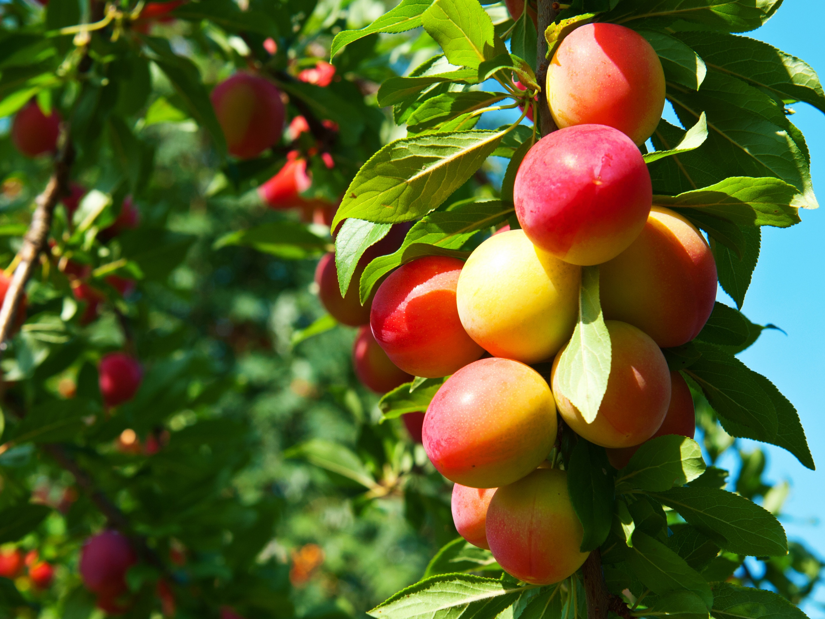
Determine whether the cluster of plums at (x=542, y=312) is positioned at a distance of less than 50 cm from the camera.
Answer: Yes.
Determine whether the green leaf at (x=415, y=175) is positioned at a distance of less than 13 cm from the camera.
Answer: No.
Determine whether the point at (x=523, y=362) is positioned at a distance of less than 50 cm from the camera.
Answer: Yes.
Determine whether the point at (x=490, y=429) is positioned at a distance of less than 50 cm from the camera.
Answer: Yes.
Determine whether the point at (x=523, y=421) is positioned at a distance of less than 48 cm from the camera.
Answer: Yes.
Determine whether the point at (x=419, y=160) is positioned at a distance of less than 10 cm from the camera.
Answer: No.
